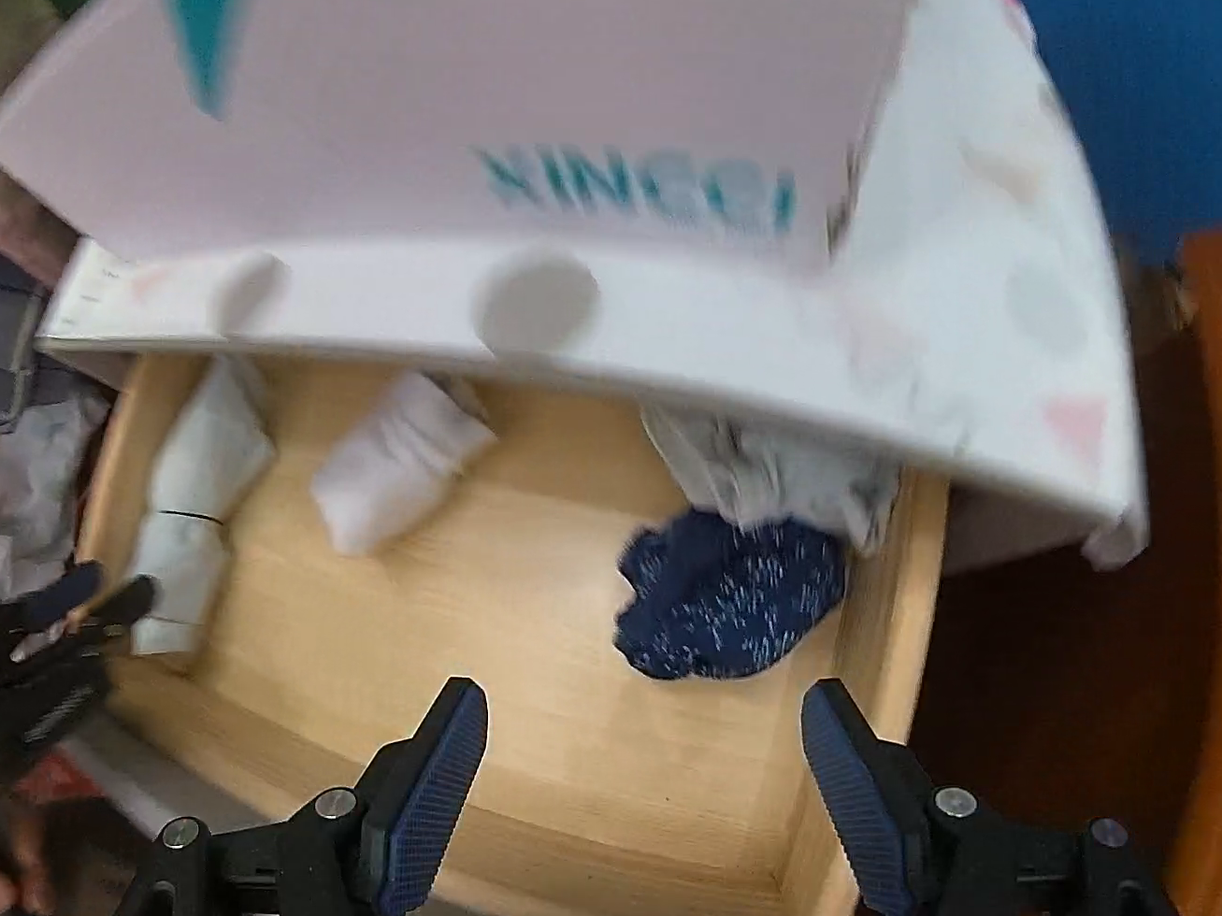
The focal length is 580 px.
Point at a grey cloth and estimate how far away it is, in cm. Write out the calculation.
Location: (756, 475)
Edges: (661, 455), (892, 503)
Apparent span = √((892 − 661)² + (503 − 455)²) = 236 px
Physical span ≈ 9.6 cm
Distance from the camera = focal length × physical span / apparent span = 580 × 9.6 / 236 = 23.6 cm
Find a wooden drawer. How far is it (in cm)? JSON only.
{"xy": [642, 817], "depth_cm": 24.8}
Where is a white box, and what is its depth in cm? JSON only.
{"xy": [309, 112], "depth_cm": 9.4}
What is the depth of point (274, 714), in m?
0.267
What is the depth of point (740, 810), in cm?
24.5
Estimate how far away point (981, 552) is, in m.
0.208
